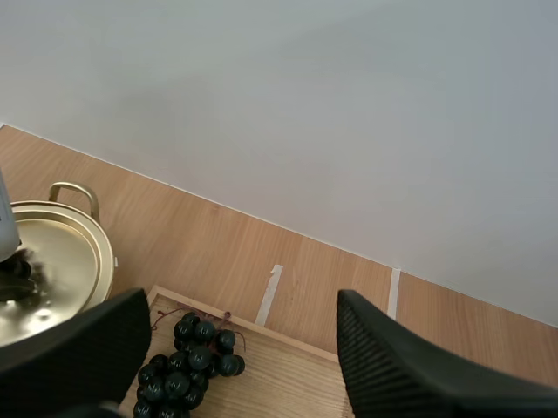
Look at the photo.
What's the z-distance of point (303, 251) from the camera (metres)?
0.475 m

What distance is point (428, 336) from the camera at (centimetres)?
44.0 cm

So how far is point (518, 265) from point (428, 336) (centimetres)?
14.1 cm

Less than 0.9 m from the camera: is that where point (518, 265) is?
yep

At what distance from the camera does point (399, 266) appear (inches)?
19.0 in

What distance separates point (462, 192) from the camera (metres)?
0.344 m

